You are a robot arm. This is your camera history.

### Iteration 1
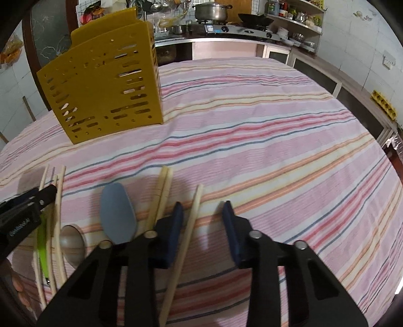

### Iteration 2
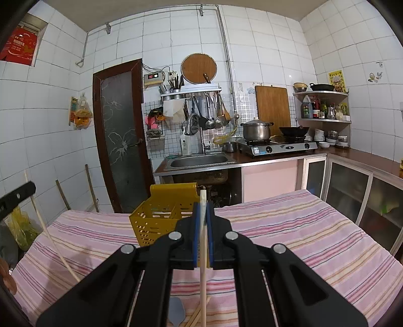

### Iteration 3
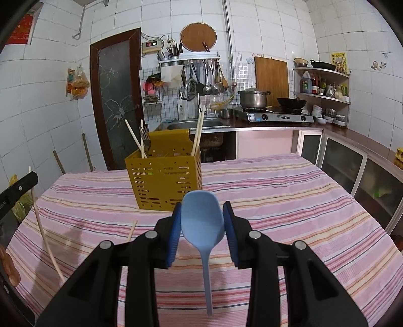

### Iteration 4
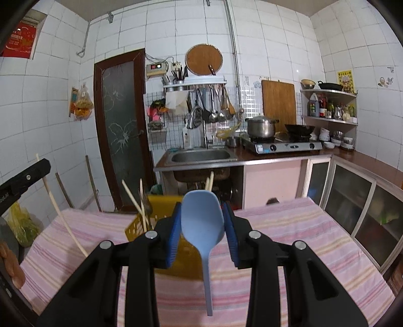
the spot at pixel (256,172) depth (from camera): 109.5 centimetres
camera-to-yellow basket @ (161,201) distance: 30.5 centimetres
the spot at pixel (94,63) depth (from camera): 119.1 centimetres
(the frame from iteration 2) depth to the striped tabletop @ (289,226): 34.8 centimetres
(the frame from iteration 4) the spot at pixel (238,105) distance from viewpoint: 142.7 centimetres
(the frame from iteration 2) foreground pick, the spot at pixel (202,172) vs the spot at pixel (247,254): the spot at pixel (247,254)
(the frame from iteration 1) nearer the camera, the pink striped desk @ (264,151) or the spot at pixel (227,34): the pink striped desk @ (264,151)
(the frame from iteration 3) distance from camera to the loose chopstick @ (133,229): 27.9 centimetres
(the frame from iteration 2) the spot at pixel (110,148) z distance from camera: 155.3 centimetres
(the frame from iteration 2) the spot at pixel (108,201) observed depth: 168.6 centimetres
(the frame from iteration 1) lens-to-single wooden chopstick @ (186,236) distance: 11.1 centimetres
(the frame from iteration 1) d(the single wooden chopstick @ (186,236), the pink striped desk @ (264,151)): 11.8 centimetres
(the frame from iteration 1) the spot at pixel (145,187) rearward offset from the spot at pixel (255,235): 5.9 centimetres
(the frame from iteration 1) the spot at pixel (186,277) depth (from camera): 9.2 centimetres
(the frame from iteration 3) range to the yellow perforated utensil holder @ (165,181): 30.4 centimetres
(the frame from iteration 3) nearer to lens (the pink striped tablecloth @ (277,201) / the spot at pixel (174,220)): the spot at pixel (174,220)
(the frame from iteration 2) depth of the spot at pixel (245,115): 153.4 centimetres
